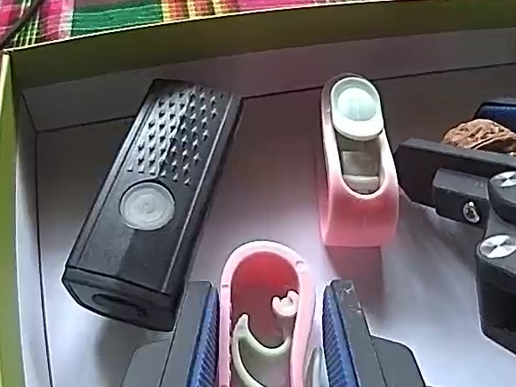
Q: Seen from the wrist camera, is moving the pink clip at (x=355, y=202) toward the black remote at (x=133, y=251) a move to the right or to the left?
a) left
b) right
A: a)
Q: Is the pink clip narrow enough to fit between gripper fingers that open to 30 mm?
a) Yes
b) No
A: a)
